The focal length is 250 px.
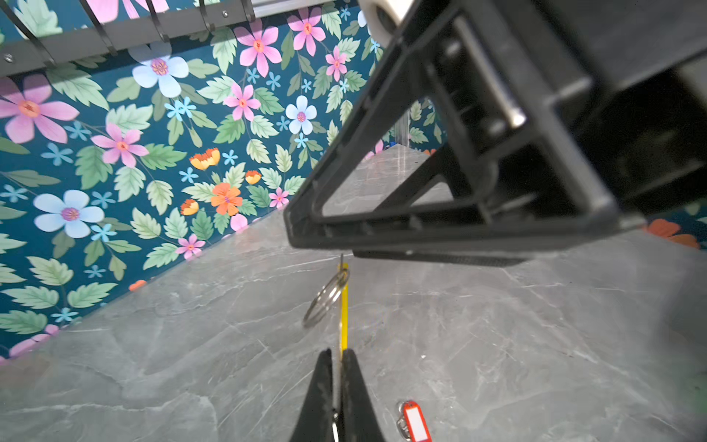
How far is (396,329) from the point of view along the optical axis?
15.09 inches

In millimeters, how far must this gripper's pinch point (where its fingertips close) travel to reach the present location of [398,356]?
301

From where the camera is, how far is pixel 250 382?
1.184 feet

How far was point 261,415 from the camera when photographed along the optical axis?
329 millimetres

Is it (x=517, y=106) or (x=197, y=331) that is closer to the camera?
(x=517, y=106)

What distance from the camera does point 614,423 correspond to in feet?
0.888

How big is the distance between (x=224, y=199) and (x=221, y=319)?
0.918 feet

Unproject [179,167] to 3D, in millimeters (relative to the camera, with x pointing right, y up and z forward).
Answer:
(-340, 113, 527)

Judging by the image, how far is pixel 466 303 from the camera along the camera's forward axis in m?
0.394

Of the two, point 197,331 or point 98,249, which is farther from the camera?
point 98,249

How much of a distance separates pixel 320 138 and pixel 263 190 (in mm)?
208

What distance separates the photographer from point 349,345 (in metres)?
0.376

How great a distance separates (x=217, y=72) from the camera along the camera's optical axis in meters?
0.499

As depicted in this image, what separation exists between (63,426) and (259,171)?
0.525m

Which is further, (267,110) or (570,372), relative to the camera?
(267,110)

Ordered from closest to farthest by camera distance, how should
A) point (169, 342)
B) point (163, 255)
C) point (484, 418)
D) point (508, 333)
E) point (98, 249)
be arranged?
point (484, 418), point (508, 333), point (169, 342), point (98, 249), point (163, 255)

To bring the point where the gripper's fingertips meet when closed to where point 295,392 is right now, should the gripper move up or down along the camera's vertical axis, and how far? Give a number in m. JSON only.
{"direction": "down", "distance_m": 0.167}

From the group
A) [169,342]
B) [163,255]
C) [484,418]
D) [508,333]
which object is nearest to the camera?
[484,418]

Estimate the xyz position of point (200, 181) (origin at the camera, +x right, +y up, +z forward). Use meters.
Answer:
(-0.315, 0.089, 0.562)

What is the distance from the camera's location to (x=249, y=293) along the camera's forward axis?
0.480m

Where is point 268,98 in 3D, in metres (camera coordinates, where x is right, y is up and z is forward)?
(-0.165, 0.273, 0.575)

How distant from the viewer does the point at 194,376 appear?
1.247ft

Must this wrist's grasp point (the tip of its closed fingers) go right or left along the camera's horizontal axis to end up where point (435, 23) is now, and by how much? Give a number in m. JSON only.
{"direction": "right", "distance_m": 0.023}

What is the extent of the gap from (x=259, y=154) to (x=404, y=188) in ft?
1.809

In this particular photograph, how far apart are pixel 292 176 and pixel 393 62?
2.138 feet

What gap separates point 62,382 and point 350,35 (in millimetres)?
876

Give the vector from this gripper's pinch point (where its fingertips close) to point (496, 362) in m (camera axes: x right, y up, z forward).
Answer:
(0.211, -0.122, 0.235)
